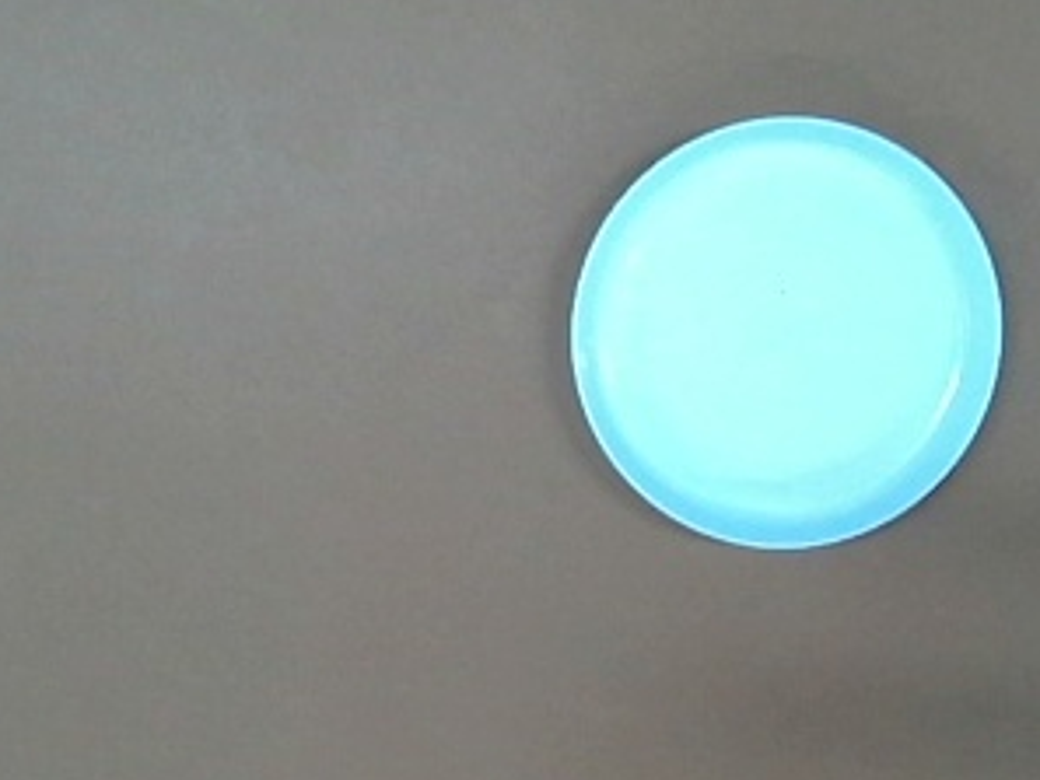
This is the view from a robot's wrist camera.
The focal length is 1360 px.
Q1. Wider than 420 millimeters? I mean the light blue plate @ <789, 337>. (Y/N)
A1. N.

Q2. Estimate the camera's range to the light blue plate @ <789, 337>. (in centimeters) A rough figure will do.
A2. It's 60 centimeters away.

